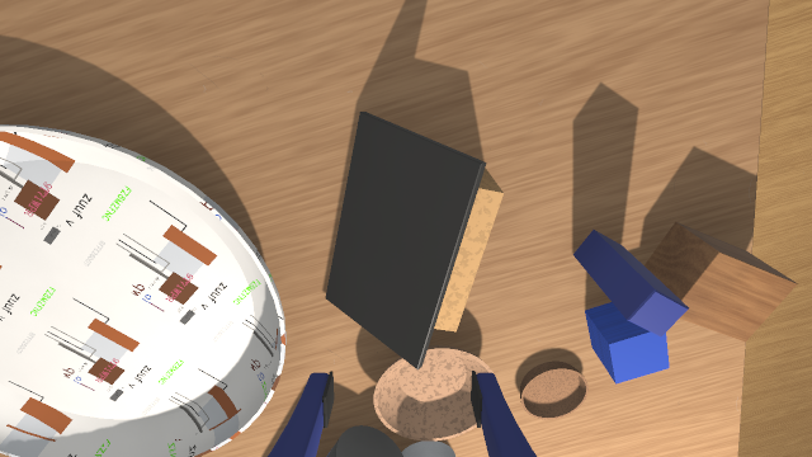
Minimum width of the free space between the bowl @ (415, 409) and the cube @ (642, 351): 7.6 cm
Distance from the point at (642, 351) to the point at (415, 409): 16.4 cm
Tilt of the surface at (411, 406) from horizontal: 43 deg
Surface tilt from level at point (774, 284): 0 deg
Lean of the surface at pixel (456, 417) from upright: 40 deg
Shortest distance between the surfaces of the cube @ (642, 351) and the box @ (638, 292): 3.0 cm
